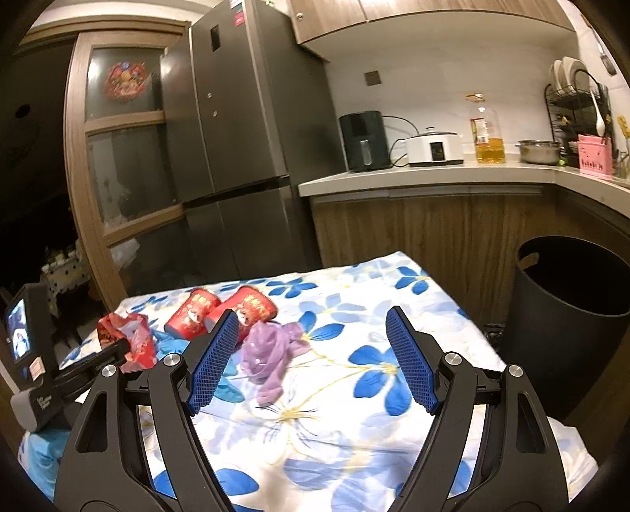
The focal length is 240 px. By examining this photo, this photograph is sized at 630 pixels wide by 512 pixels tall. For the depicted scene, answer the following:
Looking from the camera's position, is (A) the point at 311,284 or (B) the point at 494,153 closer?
(A) the point at 311,284

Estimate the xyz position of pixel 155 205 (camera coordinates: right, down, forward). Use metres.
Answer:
(-0.896, -0.257, 1.144)

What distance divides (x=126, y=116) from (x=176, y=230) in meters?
0.756

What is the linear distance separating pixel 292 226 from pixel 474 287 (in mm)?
731

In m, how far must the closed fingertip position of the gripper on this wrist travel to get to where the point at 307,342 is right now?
0.161

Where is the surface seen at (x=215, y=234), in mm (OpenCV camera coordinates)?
(-468, -80, 1094)

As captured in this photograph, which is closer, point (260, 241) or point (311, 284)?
point (311, 284)

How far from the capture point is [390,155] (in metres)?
1.130

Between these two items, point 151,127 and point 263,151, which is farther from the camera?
point 151,127

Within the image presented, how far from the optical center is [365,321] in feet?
1.025

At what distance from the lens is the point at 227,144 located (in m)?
0.856

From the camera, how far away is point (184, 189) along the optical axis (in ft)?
3.629

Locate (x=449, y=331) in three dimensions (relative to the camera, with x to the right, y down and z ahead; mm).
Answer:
(172, 101, 252)

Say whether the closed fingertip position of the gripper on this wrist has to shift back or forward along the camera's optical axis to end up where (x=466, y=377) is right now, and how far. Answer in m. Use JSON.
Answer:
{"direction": "back", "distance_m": 0.069}

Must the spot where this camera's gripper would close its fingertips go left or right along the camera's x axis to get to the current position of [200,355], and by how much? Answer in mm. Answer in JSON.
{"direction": "left", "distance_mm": 44}

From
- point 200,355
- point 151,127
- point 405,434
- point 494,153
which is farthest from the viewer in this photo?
point 151,127

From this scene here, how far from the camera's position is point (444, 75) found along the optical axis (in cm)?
87.1

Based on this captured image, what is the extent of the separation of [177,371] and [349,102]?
1.458 m

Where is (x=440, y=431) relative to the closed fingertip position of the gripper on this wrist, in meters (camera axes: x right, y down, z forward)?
(0.033, 0.012, -0.086)

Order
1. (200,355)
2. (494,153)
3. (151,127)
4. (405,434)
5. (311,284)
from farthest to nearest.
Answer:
(151,127) > (494,153) > (311,284) > (405,434) > (200,355)

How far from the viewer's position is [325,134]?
1130 millimetres

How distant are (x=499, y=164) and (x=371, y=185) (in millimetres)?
578

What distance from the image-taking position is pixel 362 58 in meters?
1.032

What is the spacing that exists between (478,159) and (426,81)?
51.9 cm

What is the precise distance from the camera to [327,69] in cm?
114.6

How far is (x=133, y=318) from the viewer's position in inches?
9.69

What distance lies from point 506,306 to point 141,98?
2.099m
